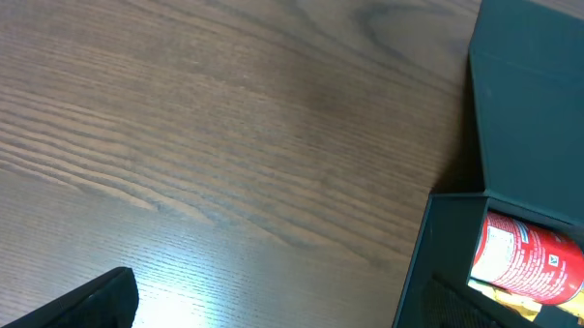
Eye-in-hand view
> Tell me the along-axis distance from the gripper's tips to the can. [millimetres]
The forward offset of the can from the gripper's fingertips along the gripper's pointing direction is 129 mm.
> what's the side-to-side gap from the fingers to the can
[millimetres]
The sideways correction needed to align the end effector with the can is 209 mm right.
